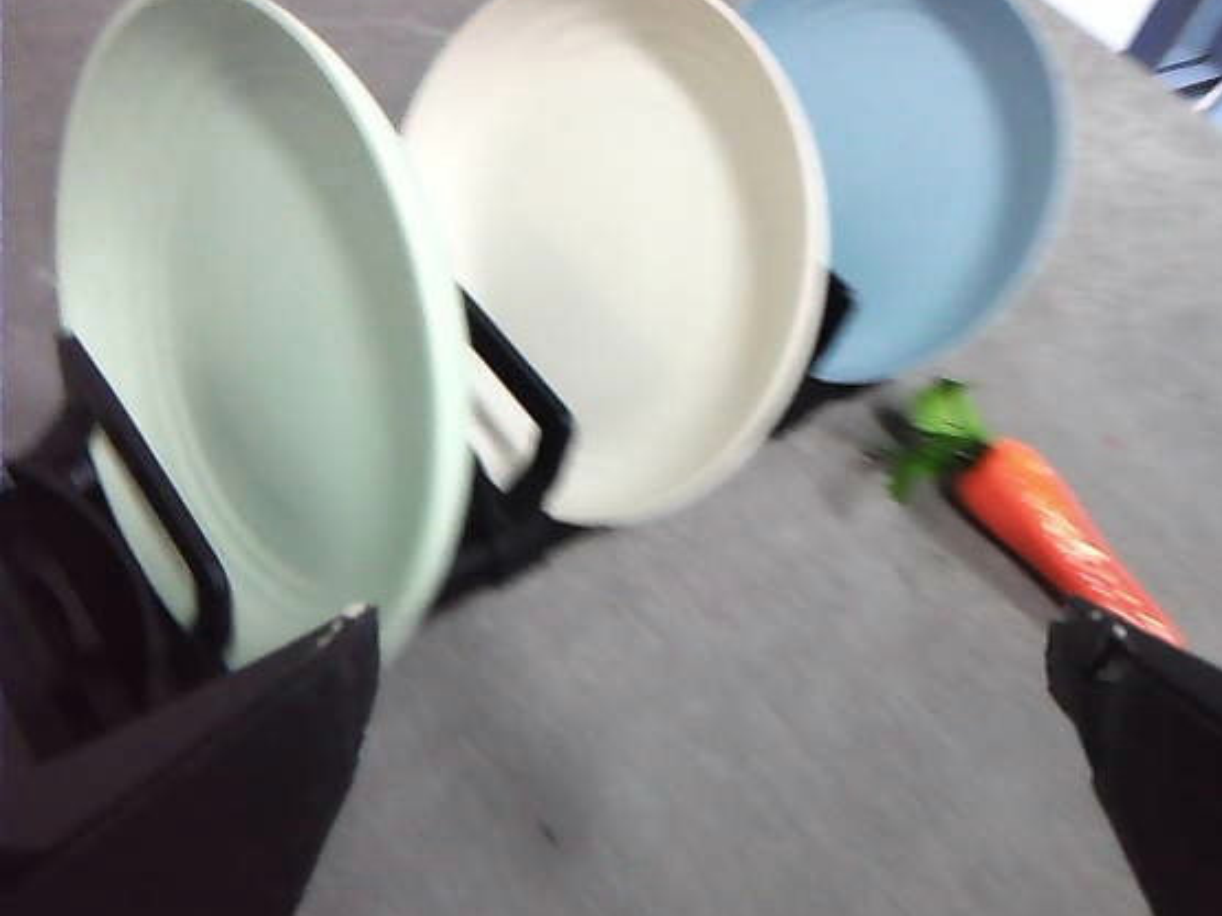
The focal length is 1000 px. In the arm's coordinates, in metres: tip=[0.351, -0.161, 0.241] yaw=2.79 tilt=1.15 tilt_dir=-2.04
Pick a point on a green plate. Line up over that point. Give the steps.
Green plate: at (245, 278)
Going straight down, the gripper lands: below the image
Offset right in the image ~ -0.125 m
Offset up in the image ~ 0.184 m
Image right, in the arm's axes = (cos(yaw), sin(yaw)) = (cos(2.79), sin(2.79)) = (-0.939, 0.344)
Image up, in the arm's axes = (-sin(yaw), cos(yaw)) = (-0.344, -0.939)
Move = offset right * image right + offset up * image up = -0.125 * (-0.939, 0.344) + 0.184 * (-0.344, -0.939) = (0.054, -0.216) m
Goal = tip + move = (0.351, -0.161) + (0.054, -0.216) = (0.405, -0.377) m
Length of the move = sqrt(0.054**2 + (-0.216)**2) = 0.223 m
Lined up before the move (within 0.02 m)? 0.223 >= 0.02, so no
